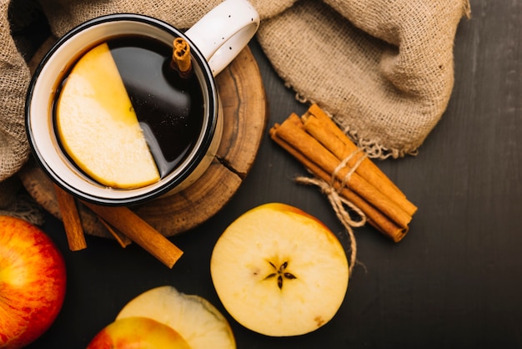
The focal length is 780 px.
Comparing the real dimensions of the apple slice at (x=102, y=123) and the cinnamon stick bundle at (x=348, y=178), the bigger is the cinnamon stick bundle.
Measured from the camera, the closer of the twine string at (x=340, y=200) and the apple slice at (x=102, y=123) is the apple slice.
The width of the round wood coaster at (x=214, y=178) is 12.5 cm.
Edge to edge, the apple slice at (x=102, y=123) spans 3.8 cm.
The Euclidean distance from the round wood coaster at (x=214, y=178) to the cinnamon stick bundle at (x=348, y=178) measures 7.4 cm.
